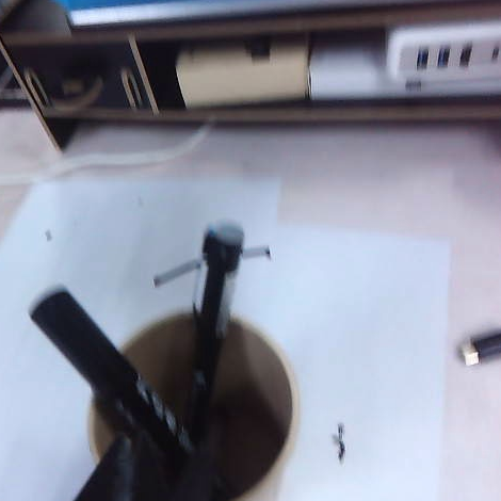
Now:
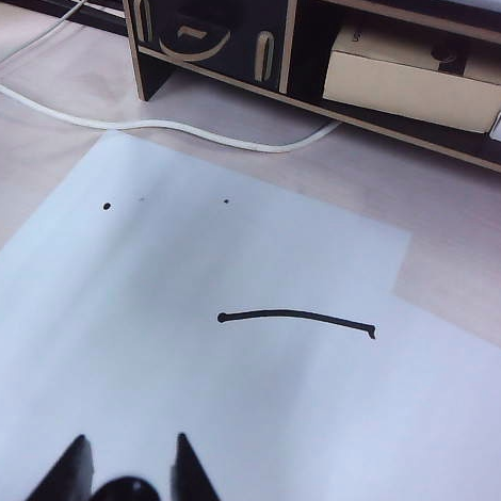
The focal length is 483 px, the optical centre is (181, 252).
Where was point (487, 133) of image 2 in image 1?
[308, 97]
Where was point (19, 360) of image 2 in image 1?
[4, 366]
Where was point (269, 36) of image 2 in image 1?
[127, 71]
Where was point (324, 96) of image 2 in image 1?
[187, 106]
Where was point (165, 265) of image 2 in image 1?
[103, 264]
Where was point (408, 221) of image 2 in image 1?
[278, 177]
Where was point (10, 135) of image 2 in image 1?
out of view
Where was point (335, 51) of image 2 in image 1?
[179, 72]
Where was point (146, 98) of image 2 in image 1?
[61, 149]
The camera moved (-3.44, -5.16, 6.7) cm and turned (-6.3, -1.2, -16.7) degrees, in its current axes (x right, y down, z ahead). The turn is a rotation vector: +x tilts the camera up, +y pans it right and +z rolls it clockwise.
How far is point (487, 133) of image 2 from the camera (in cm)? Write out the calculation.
In image 1: (308, 97)
Lens distortion: small
Corrected for the turn = (308, 97) rotated by (6.3, 1.2, 16.7) degrees = (373, 83)
Shift in x = 373 - 487 = -114 px
Pixels from centre = 373 - 181 = 192 px
Depth = (focal length · move right - pixels from centre · move ahead) / shift = (483 · (-3.44) - 192 · 6.7) / (-114) = (-1661.52 - 1286.4) / (-114) = -2947.92 / (-114) = 25.9 cm
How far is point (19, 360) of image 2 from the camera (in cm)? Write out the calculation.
In image 1: (4, 366)
Lens distortion: small
Corrected for the turn = (4, 366) rotated by (6.3, 1.2, 16.7) degrees = (0, 259)
Shift in y = 259 - 360 = -101 px
Pixels from centre = 259 - 252 = 7 px
Depth = (focal length · move down - pixels from centre · move ahead) / shift = (483 · (-5.16) - 7 · 6.7) / (-101) = (-2492.28 - 46.9) / (-101) = -2539.18 / (-101) = 25.1 cm
